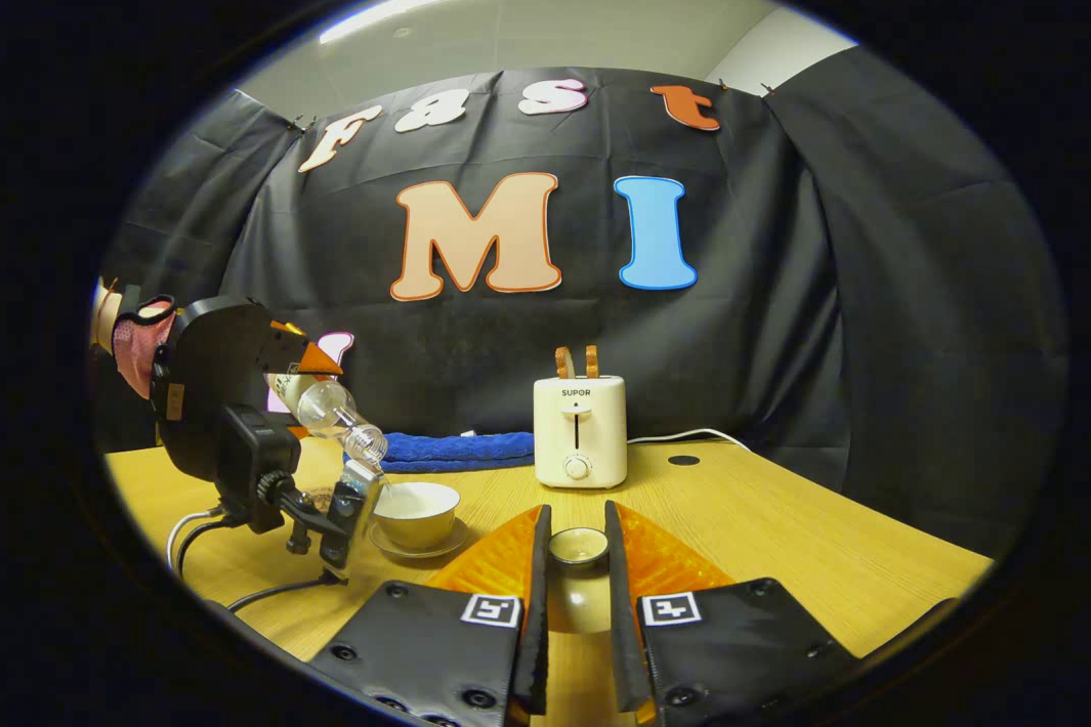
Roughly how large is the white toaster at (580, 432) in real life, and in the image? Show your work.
True size ≈ 12.5 cm
Opposite edges: (534, 432), (625, 432)
Size in the image = 625 - 534 = 91 px
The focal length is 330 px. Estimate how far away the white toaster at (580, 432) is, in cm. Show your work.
Depth = focal length * true size / size in the image = 330 * 12.5 / 91 = 45.3 cm
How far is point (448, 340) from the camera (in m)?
0.693
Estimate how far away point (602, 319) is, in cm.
68.4
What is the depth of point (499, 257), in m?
0.669
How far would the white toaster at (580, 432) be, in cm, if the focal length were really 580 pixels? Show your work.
Depth = focal length * true size / size in the image = 580 * 12.5 / 91 = 79.7 cm
